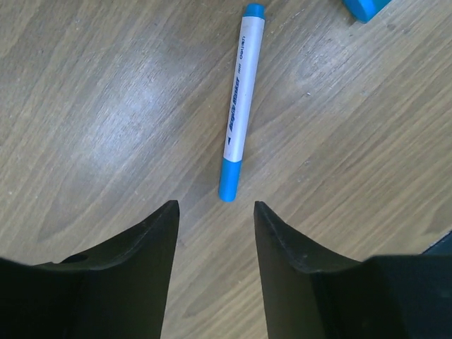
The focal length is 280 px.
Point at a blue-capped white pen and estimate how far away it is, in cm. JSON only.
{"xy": [253, 20], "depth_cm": 15.4}
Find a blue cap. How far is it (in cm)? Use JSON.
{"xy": [229, 176], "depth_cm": 18.8}
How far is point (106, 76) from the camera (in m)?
0.170
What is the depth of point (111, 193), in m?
0.198
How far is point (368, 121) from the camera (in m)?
0.189
